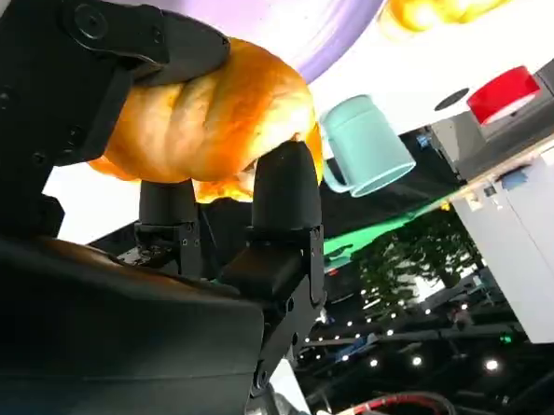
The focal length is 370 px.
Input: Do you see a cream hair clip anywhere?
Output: Nope.
Input: Looking at this photo, what's the depth of the spot at [388, 381] in meters? Number only.
Output: 4.67
Input: Which of the spot at [467, 140] and the spot at [210, 20] is at the front, depth-wise?
Output: spot at [210, 20]
